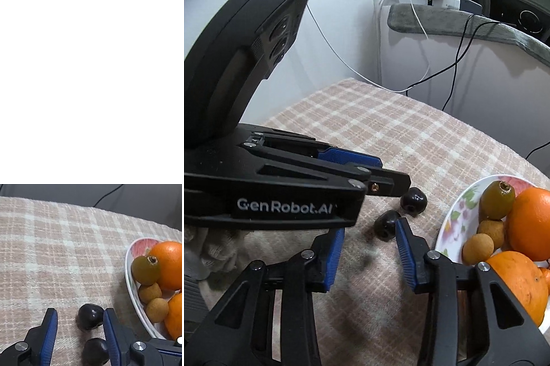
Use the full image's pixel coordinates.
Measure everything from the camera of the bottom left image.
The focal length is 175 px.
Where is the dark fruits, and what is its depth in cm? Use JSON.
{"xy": [90, 317], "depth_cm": 14.5}
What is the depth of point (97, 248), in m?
0.230
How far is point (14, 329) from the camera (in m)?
0.130
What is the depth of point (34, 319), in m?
0.143
